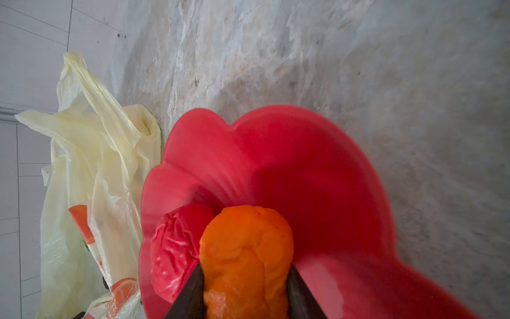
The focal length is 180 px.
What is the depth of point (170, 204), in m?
0.179
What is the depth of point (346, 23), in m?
0.105
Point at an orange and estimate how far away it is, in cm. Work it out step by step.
Pixel: (232, 274)
Opposite edges: (200, 262), (290, 262)
Span in the image = 290 - 200 = 90 px
Actual span ≈ 4.1 cm
Depth = focal length * actual span / span in the image = 180 * 4.1 / 90 = 8.2 cm
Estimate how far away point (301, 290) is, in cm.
7.4
